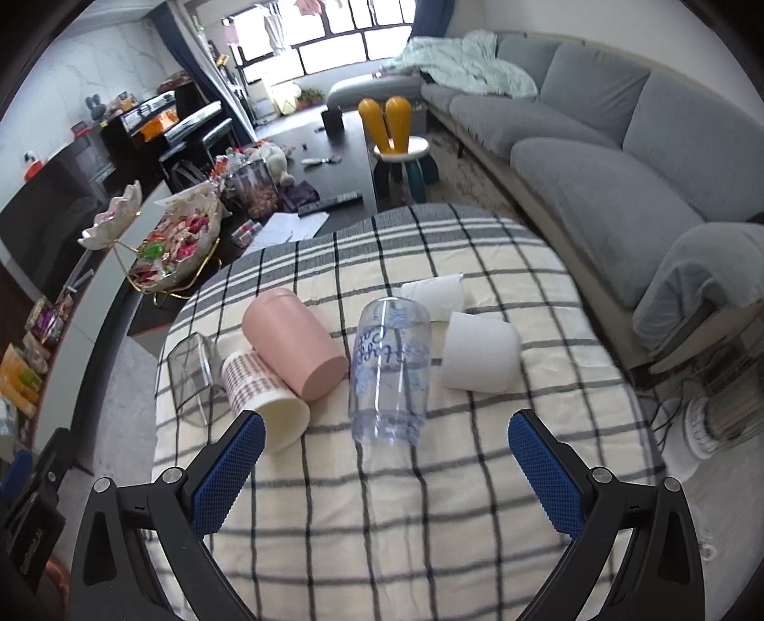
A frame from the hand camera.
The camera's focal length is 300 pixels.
Operator: Is the pink cup near column 285, row 333 wider than what fits between fingers that open to 43 mm? Reply YES or NO.
Robot: YES
Operator: in the photo, does the checked cloth near column 335, row 531 have to go down or up to get to the houndstooth paper cup near column 256, row 389?
Robot: Up
Operator: I need the image direction: is the pink cup near column 285, row 333 up or down from the checked cloth near column 335, row 531 in this shot?
Robot: Up
